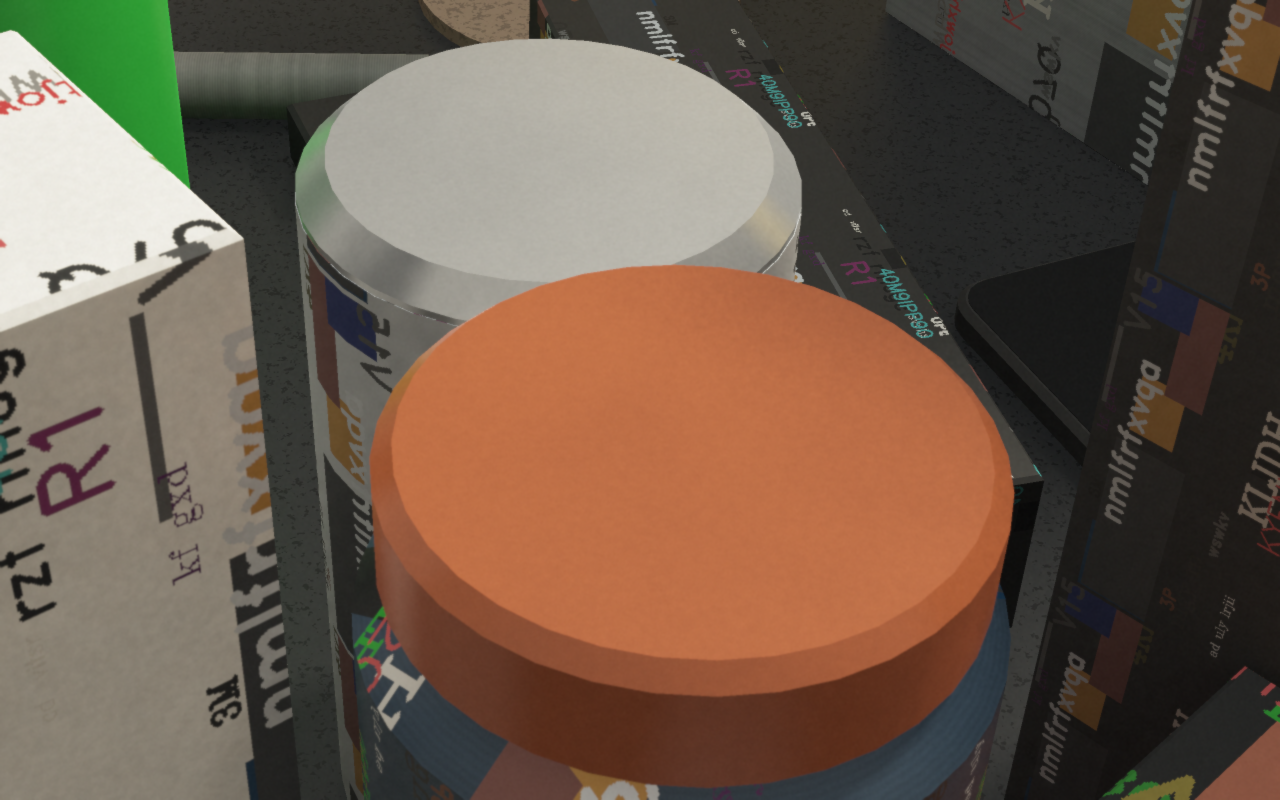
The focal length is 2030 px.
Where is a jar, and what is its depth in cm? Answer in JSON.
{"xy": [681, 553], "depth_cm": 16.9}
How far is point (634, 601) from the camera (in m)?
0.165
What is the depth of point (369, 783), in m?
0.194
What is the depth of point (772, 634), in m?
0.162
